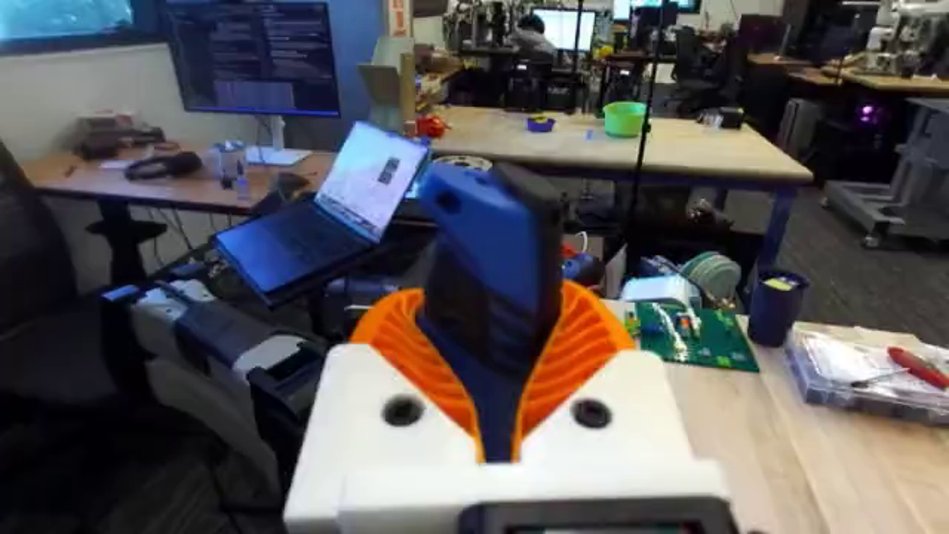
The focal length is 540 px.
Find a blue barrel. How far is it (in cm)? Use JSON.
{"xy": [782, 284], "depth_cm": 79.1}
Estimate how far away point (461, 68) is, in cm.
421.0
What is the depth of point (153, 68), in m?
2.479
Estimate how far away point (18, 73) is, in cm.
193.6
